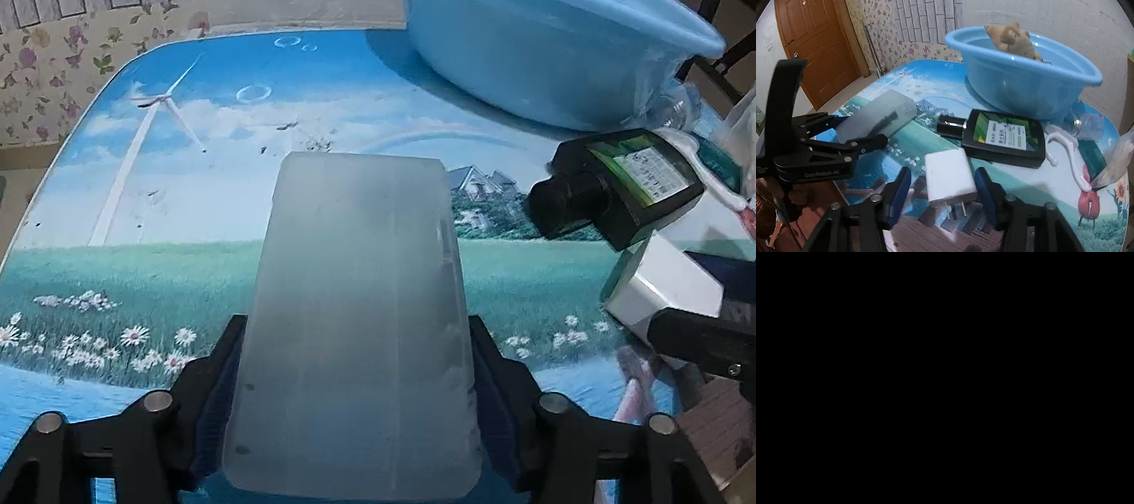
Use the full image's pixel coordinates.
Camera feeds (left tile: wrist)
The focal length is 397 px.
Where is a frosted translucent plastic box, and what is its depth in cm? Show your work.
Position in the image: (357, 325)
Edge pixels: (249, 322), (470, 333)
Span in the image = √((470 − 249)² + (333 − 322)²) = 221 px
Physical span ≈ 5.7 cm
Depth = focal length × physical span / span in the image = 397 × 5.7 / 221 = 10.2 cm
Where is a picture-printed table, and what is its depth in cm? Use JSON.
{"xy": [157, 241], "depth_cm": 15.1}
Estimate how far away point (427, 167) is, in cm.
13.5
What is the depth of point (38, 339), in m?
0.115
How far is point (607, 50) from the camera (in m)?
0.146
